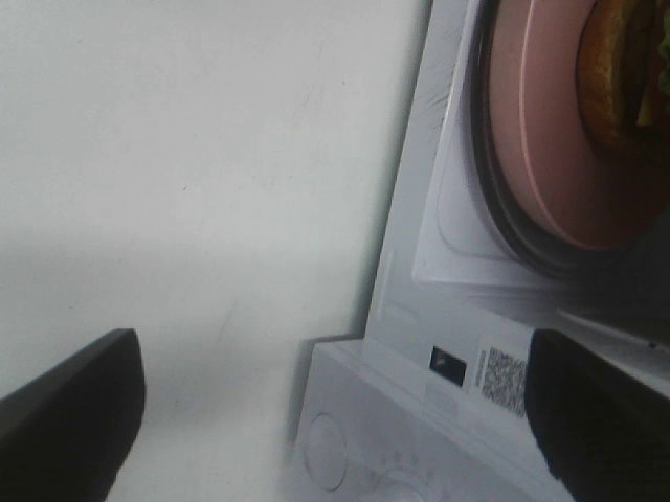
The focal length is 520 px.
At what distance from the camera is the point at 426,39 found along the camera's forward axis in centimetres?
27.7

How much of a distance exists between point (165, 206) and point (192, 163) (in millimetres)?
24

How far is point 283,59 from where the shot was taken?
10.50 inches

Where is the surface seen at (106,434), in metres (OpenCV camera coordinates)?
(-0.044, 0.039, 0.102)

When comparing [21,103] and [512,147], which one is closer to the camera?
[21,103]

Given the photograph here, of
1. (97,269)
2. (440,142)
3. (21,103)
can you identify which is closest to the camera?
(21,103)

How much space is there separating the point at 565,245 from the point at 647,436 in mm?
255

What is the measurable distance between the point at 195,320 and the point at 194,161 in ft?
0.263

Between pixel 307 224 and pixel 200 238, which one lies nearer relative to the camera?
pixel 200 238

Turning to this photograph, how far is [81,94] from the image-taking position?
221mm

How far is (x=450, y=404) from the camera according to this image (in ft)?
0.683

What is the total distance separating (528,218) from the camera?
0.290 metres

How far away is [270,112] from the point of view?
10.55 inches

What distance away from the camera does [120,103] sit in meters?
0.229

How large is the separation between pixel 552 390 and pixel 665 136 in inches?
8.94

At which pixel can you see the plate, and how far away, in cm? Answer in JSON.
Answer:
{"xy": [544, 126], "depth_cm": 28.3}

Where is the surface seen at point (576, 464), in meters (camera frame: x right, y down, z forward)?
(0.046, 0.045, 0.101)

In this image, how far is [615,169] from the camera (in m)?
0.317
